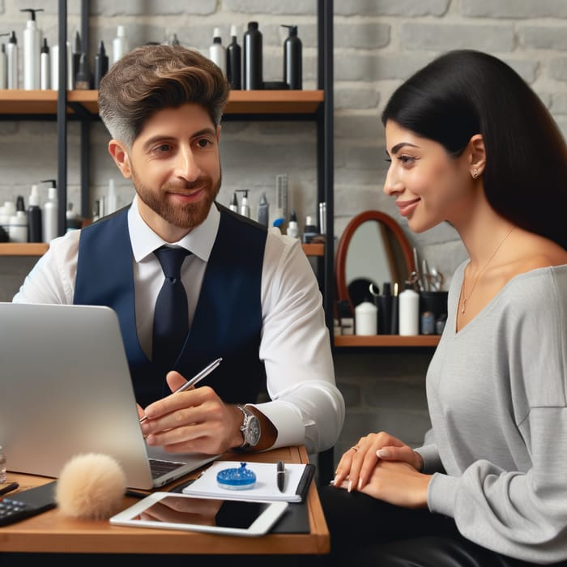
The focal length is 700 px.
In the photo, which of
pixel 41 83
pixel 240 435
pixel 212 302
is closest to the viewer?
pixel 240 435

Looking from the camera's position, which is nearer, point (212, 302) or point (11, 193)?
point (212, 302)

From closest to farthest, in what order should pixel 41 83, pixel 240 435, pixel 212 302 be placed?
pixel 240 435, pixel 212 302, pixel 41 83

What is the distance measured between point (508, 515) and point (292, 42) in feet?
5.87

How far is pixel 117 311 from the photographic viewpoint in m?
1.50

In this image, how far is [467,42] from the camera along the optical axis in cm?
255

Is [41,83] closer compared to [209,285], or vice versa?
[209,285]

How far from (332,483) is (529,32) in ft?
6.52

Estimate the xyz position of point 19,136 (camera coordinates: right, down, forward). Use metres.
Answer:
(-0.96, -0.53, 2.54)

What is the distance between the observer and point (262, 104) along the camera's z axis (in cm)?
232

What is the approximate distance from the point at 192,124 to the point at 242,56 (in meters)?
0.95

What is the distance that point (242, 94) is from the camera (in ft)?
7.36

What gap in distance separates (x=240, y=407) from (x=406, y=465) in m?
0.30

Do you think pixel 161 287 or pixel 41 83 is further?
pixel 41 83

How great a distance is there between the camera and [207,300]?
1530mm

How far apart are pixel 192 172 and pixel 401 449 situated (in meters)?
0.70

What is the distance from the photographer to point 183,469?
0.97 meters

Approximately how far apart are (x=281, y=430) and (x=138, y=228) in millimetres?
624

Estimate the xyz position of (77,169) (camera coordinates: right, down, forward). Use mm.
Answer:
(-754, -416, 2561)

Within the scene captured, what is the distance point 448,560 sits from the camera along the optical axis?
98 cm

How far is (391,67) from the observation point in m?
2.55

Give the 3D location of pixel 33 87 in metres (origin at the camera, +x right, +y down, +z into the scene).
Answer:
(-0.81, -0.64, 2.27)

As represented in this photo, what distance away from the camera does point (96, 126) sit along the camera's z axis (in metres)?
2.54
